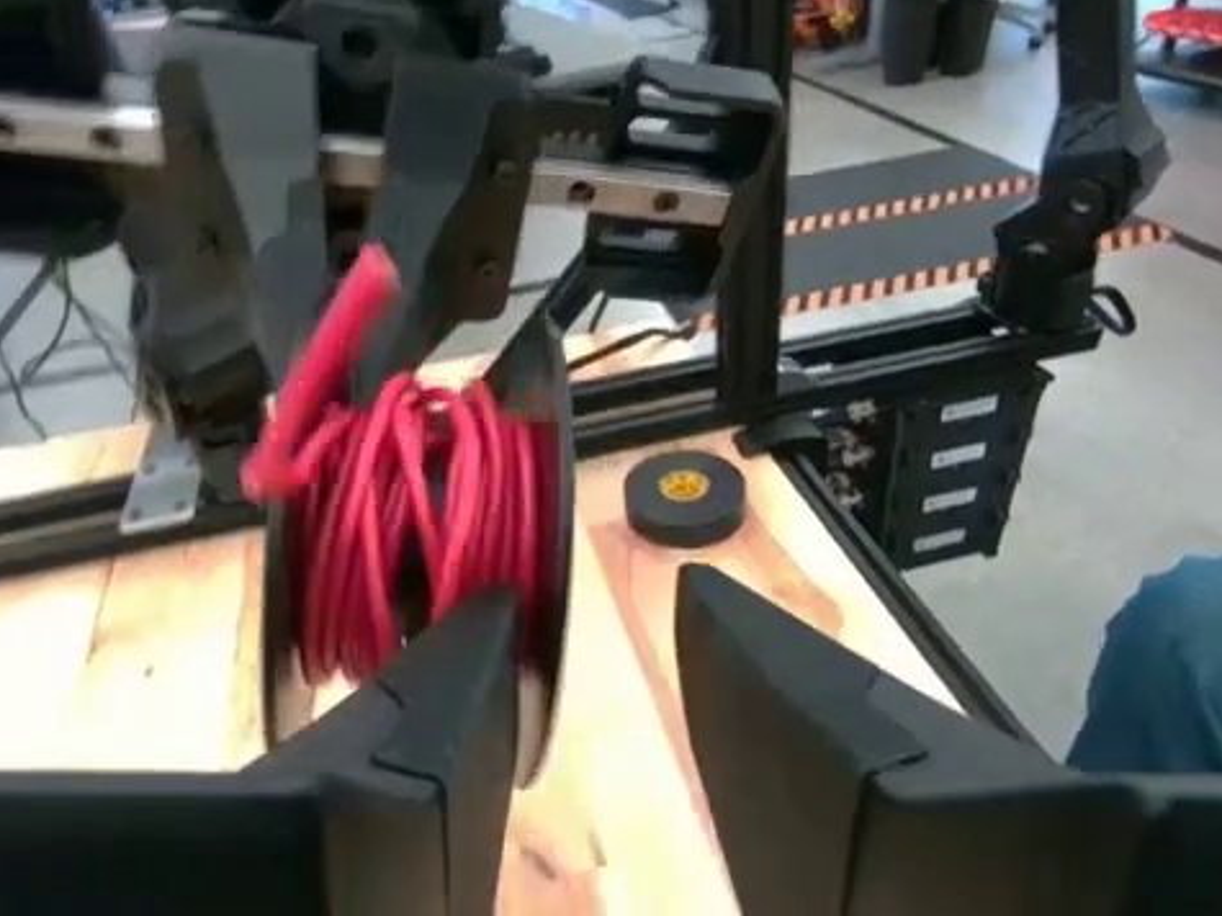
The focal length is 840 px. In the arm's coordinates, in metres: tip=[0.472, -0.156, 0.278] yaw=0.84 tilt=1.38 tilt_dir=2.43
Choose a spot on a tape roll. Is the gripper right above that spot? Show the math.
Tape roll: at (688, 495)
Going straight down, the gripper lands: below the picture
Error right in the picture ≈ 0.061 m
Error up in the picture ≈ 0.361 m
Picture right, in the arm's axes = (cos(yaw), sin(yaw)) = (cos(0.84), sin(0.84)) = (0.667, 0.745)
Picture up, in the arm's axes = (-sin(yaw), cos(yaw)) = (-0.745, 0.667)
Move = error right × picture right + error up × picture up = 0.061 × (0.667, 0.745) + 0.361 × (-0.745, 0.667) = (-0.228, 0.286) m
Target = tip + move = (0.472, -0.156) + (-0.228, 0.286) = (0.244, 0.130) m
Distance to move = √((-0.228)² + 0.286²) = 0.366 m
Lined up (within 0.02 m)? 0.366 ≥ 0.02, so no
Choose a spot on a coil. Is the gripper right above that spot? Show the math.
Coil: at (410, 515)
Going straight down, the gripper lands: below the picture
Error right in the picture ≈ -0.025 m
Error up in the picture ≈ 0.007 m
Picture right, in the arm's axes = (cos(yaw), sin(yaw)) = (cos(0.84), sin(0.84)) = (0.667, 0.745)
Picture up, in the arm's axes = (-sin(yaw), cos(yaw)) = (-0.745, 0.667)
Move = error right × picture right + error up × picture up = -0.025 × (0.667, 0.745) + 0.007 × (-0.745, 0.667) = (-0.022, -0.014) m
Target = tip + move = (0.472, -0.156) + (-0.022, -0.014) = (0.450, -0.170) m
Distance to move = √((-0.022)² + (-0.014)²) = 0.026 m
Lined up (within 0.02 m)? 0.026 ≥ 0.02, so no
